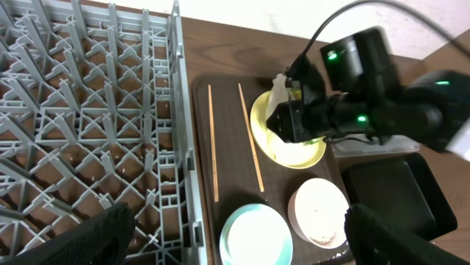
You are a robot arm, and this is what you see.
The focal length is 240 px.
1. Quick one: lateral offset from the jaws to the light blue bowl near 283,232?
right: 7.6 cm
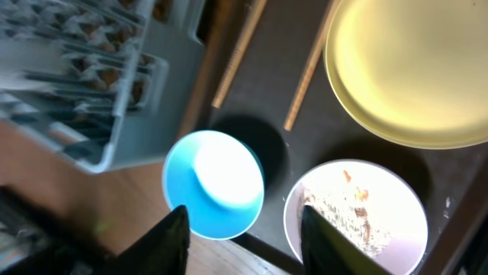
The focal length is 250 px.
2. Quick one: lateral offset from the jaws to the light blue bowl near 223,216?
left: 2.4 cm
